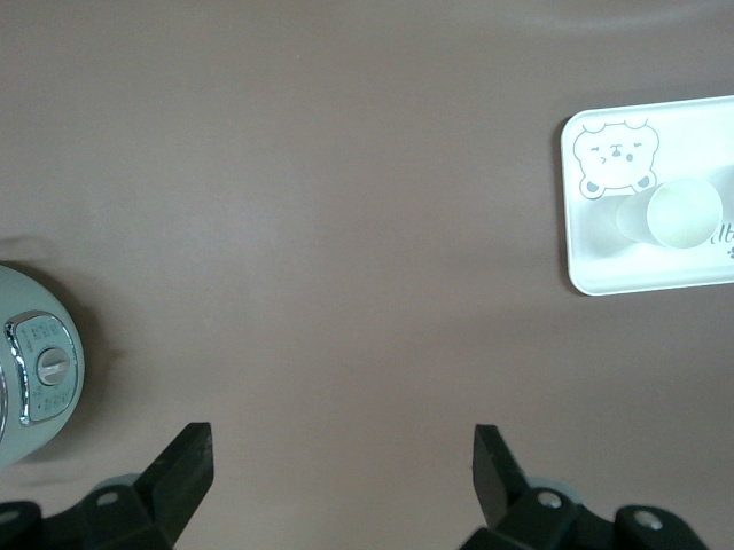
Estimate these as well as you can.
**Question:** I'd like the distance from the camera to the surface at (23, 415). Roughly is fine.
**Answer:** 46cm

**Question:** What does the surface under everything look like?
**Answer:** A plain, smooth greyish-beige surface

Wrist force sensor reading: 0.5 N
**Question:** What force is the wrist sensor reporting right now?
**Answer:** 0.5 N

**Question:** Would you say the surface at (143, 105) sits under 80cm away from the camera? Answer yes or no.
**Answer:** Yes

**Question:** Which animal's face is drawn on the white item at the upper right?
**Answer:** A bear

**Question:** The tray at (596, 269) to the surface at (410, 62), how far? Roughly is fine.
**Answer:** 34cm

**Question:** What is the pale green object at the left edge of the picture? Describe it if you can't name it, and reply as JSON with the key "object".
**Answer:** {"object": "rounded pale green appliance with a control dial"}

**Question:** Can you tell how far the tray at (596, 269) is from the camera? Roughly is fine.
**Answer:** 55cm

